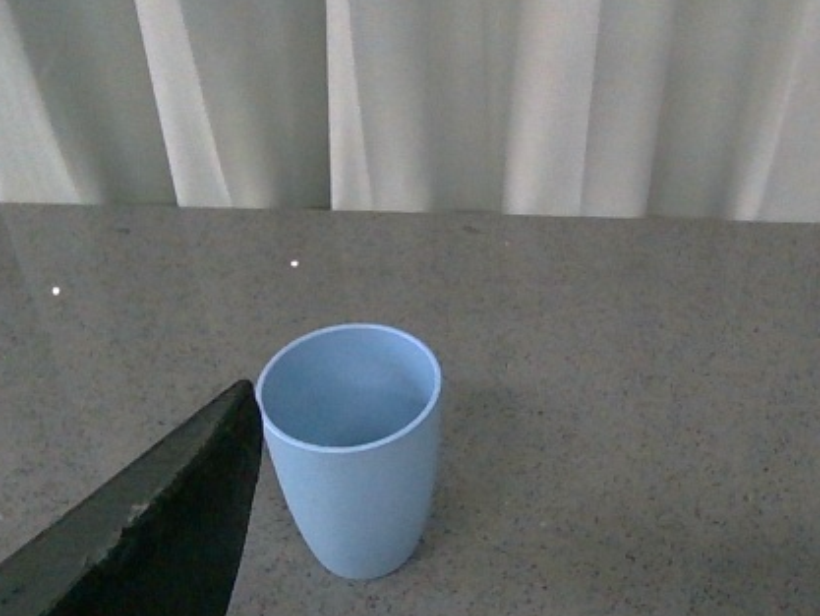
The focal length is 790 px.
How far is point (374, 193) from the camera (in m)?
0.668
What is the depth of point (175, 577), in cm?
7.8
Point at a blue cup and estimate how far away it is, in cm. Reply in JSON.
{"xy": [347, 392], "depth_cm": 39.0}
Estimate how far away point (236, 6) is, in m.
0.587
